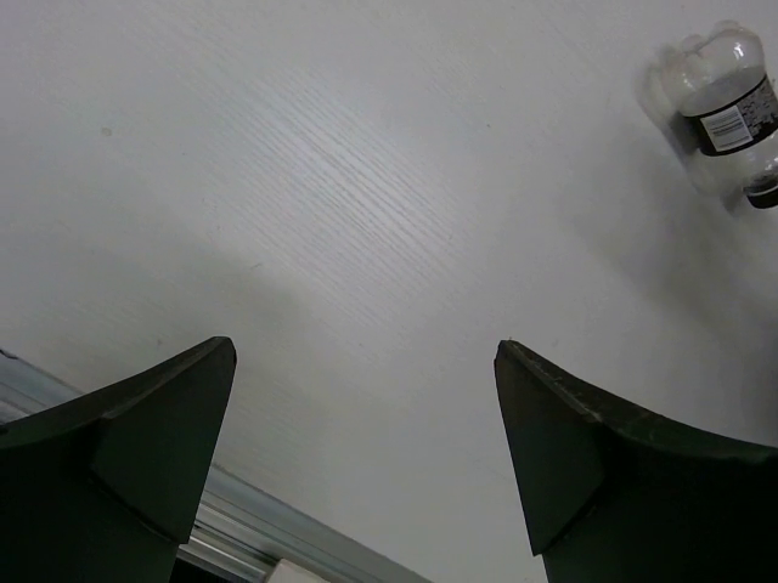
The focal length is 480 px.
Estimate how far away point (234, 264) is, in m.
0.286
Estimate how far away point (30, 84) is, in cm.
24.7
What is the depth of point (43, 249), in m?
0.254
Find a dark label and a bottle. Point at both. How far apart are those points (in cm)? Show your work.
Dark label: at (727, 130), depth: about 36.6 cm
Bottle: at (717, 84), depth: about 36.9 cm
Gap across the image: about 3.7 cm
Depth gap = 36.9 - 36.6 = 0.3 cm
Distance = sqrt(gap across the image^2 + depth gap^2) = sqrt(3.7^2 + 0.3^2) = 3.7 cm
